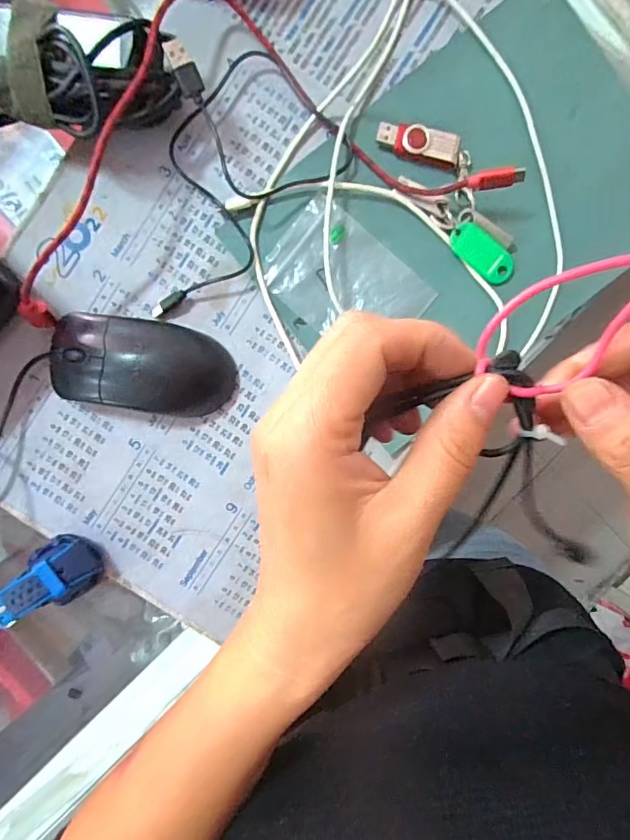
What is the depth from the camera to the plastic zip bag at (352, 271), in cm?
32.3
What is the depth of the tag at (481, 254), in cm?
32.1
